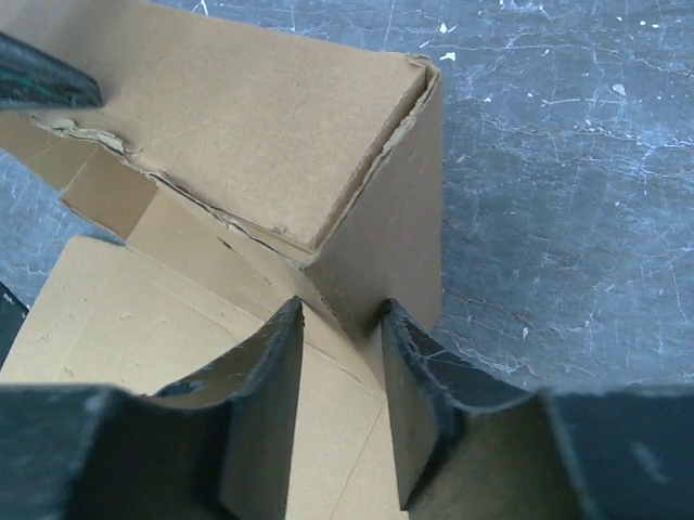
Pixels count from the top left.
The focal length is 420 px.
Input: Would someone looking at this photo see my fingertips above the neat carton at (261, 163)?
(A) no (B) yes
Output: A
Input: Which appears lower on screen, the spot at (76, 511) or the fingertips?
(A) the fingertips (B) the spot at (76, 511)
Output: B
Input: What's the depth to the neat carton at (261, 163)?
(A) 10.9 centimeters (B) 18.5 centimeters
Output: A
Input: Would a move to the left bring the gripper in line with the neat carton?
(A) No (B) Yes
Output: B
